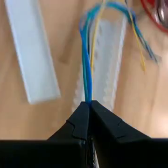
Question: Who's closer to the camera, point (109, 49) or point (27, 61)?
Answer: Point (27, 61), by the look of it.

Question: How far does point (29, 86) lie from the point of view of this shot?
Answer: That's 240 millimeters.

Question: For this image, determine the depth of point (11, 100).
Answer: The depth is 230 millimeters.

